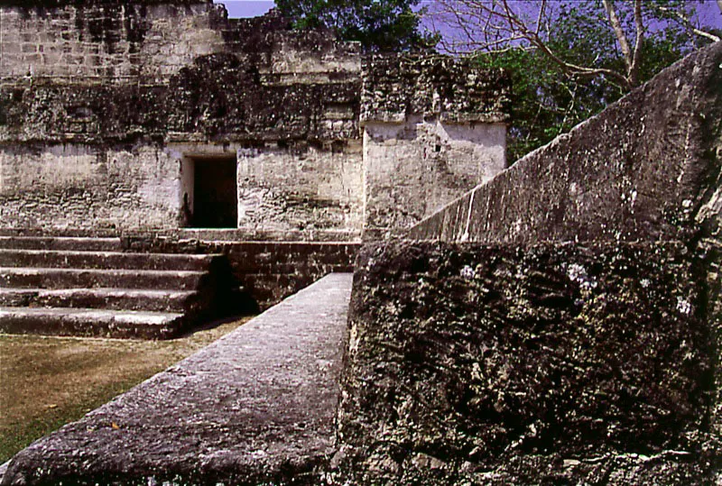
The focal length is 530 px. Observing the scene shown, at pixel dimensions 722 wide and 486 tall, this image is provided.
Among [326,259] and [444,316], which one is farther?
[326,259]

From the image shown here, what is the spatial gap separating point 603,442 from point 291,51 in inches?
464

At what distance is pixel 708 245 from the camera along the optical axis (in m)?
0.78

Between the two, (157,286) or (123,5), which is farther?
(123,5)

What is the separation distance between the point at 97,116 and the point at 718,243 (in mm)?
8785

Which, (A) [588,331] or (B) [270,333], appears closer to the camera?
(A) [588,331]

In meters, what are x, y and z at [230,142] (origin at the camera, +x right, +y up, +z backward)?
(-1.93, 1.48, -7.80)

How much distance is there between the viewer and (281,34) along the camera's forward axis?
38.0 feet

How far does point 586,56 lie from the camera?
1353cm

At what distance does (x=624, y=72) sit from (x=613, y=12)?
14.1 ft

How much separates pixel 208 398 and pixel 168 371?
1.38ft

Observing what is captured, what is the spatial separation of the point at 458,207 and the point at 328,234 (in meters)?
4.38

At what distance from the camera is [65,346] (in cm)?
502

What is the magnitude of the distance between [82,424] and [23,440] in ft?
6.67

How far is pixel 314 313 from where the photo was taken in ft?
10.1

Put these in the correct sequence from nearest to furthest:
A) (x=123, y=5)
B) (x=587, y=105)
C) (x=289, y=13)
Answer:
(x=123, y=5)
(x=587, y=105)
(x=289, y=13)

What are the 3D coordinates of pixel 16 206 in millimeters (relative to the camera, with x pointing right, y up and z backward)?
(-5483, 575, -8414)

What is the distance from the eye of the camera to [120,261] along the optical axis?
664cm

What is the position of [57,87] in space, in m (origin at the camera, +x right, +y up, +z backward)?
(-4.71, 2.41, -8.19)

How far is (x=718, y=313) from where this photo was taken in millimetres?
757

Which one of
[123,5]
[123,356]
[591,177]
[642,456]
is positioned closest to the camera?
[642,456]

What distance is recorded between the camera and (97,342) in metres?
5.21

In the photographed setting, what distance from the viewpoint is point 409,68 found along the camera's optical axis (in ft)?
22.7
